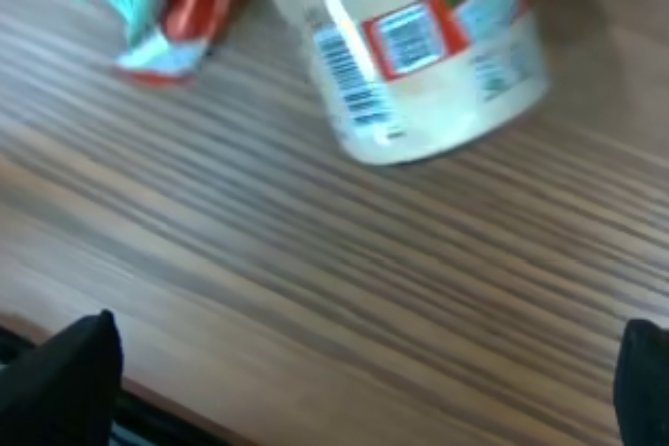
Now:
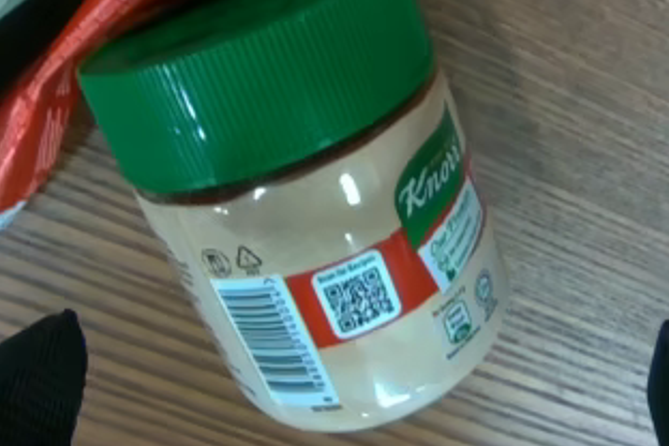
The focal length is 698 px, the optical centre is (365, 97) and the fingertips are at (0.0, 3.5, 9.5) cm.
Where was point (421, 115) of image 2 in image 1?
out of view
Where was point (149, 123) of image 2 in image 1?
out of view
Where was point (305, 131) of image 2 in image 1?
out of view
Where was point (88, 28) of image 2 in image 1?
out of view
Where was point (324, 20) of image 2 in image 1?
out of view
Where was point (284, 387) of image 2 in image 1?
[364, 120]
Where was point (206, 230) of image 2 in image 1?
out of view
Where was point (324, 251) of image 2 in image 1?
[384, 3]
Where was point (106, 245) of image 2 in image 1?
[273, 90]
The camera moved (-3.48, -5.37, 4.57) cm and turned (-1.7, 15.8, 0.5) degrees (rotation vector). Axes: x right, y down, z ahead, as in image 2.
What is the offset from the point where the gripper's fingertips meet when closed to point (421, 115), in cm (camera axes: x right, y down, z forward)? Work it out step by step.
In image 1: out of view, so can't triangulate
Estimated depth ≈ 12.3 cm
Right of the camera = (x - centre x) · depth / focal length = (421 - 365) · 12.3 / 698 = 1.0 cm
Down from the camera = (y - centre y) · depth / focal length = (115 - 97) · 12.3 / 698 = 0.3 cm
Offset = (right, down, depth) - fingertips = (1.0, 0.3, 12.3) - (0.0, 3.5, 9.5) = (1.0, -3.2, 2.8) cm
Between the fingers? no
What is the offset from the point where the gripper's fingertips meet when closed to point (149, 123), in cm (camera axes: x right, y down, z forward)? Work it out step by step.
In image 1: out of view, so can't triangulate
Estimated depth ≈ 11.6 cm
Right of the camera = (x - centre x) · depth / focal length = (149 - 365) · 11.6 / 698 = -3.6 cm
Down from the camera = (y - centre y) · depth / focal length = (123 - 97) · 11.6 / 698 = 0.4 cm
Offset = (right, down, depth) - fingertips = (-3.6, 0.4, 11.6) - (0.0, 3.5, 9.5) = (-3.6, -3.1, 2.1) cm
Between the fingers? no
